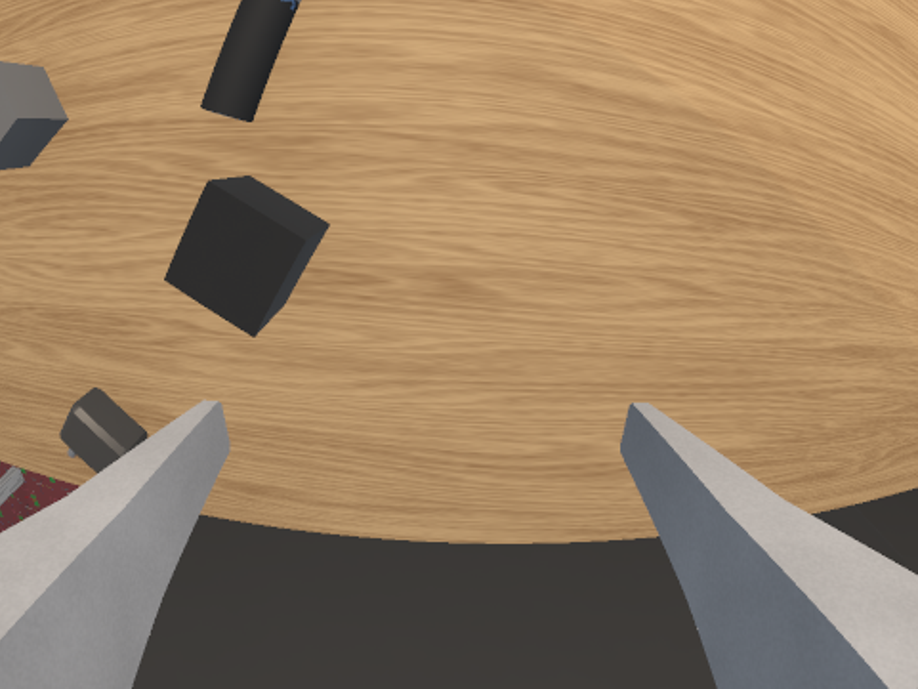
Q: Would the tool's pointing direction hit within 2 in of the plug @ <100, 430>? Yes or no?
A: No
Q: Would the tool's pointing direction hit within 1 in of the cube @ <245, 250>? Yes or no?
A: No
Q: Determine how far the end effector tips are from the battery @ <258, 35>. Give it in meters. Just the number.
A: 0.122
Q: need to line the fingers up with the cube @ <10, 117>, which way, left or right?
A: left
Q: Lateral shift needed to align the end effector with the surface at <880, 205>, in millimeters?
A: right: 212
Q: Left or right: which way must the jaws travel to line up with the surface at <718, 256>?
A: right
